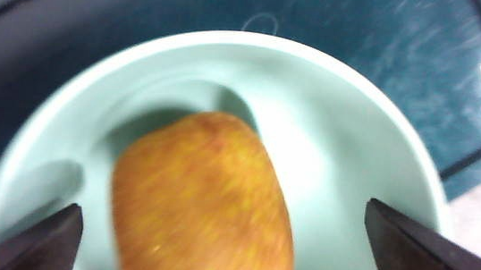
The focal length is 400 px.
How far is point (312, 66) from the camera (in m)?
0.112
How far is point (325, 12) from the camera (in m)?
0.161
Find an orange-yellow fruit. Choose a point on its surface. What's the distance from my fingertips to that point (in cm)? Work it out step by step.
Where the fingertips would meet: at (229, 212), depth ≈ 12.3 cm
Orange-yellow fruit: at (202, 225), depth ≈ 11.5 cm
Ahead = object depth - fingertip depth = 11.5 - 12.3 = -0.8 cm
Right of the fingertips ≈ -0.8 cm
Down from the fingertips ≈ 0.2 cm
Total distance = √(ahead² + right² + down²) = √((-0.8)² + (-0.8)² + 0.2²) = 1.1 cm
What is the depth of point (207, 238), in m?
0.116
